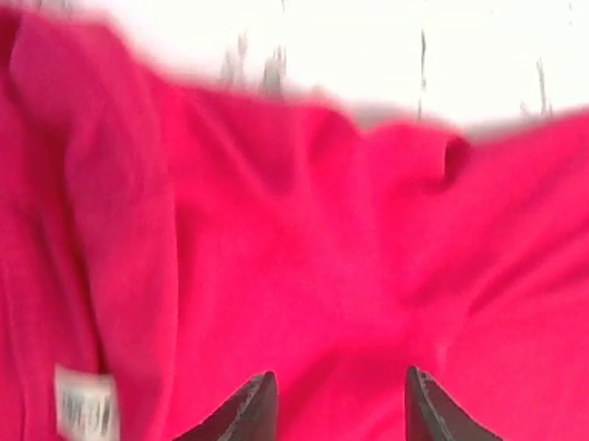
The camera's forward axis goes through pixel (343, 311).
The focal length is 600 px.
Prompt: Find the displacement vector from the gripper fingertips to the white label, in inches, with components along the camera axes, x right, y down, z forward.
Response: (-3.4, 0.7, 2.3)

